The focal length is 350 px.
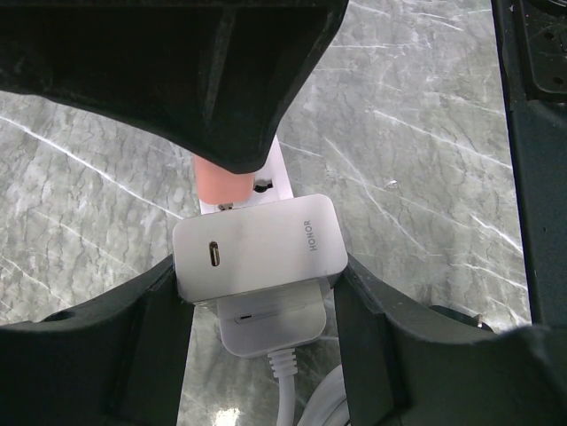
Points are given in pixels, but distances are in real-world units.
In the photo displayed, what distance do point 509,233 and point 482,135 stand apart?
67 mm

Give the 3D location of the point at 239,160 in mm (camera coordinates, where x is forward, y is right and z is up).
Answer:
(124, -15, 20)

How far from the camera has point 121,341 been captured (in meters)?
0.072

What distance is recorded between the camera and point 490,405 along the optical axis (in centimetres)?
4.2

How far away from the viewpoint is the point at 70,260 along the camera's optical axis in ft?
0.678

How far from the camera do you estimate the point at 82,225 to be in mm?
215

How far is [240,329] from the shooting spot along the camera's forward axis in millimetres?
155

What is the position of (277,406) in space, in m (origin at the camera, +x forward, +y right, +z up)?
(0.171, -0.002, -0.095)

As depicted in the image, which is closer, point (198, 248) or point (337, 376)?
point (198, 248)

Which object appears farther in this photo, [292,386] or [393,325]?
[292,386]

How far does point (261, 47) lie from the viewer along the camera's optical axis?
89 millimetres

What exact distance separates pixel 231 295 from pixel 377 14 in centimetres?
25.9

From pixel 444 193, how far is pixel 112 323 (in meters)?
0.195

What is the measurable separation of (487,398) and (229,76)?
0.290 ft

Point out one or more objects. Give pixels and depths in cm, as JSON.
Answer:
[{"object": "white HONOR charger", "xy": [257, 248], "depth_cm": 11.2}, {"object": "pink plug", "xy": [221, 182], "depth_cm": 14.5}]

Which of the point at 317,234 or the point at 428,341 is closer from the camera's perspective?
the point at 428,341

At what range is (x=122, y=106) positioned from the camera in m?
0.084

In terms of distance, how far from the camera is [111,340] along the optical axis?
0.068 meters
